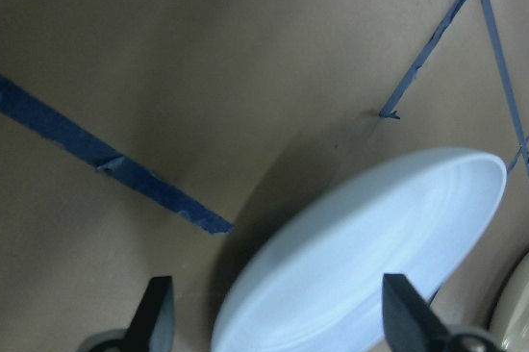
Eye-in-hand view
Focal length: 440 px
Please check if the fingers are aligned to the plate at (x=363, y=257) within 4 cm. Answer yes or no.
No.

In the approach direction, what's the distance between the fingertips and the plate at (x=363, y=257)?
13.9 cm.

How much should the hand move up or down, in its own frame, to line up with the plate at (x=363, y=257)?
Down: 4.1 cm.

